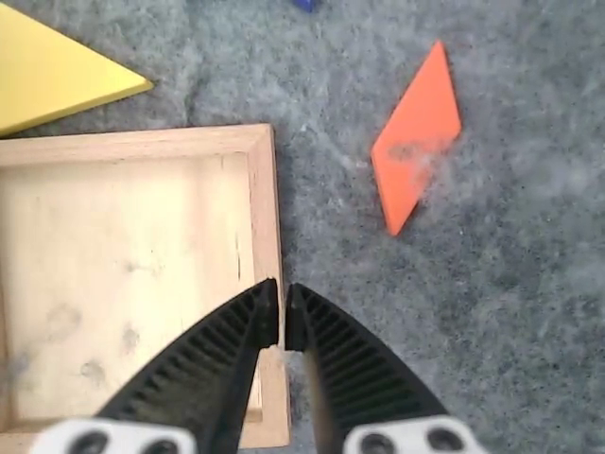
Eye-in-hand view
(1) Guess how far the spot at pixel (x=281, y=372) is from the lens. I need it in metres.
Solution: The depth is 0.162 metres.
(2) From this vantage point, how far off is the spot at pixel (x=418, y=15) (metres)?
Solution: The spot at pixel (x=418, y=15) sits about 0.169 metres away.
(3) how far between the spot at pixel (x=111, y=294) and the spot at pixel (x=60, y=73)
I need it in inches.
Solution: Around 3.5 inches, point to point.
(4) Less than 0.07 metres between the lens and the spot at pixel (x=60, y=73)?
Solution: No.
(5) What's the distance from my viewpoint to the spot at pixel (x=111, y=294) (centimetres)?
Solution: 16.9 centimetres.
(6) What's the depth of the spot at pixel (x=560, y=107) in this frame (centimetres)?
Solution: Its depth is about 16.9 centimetres.
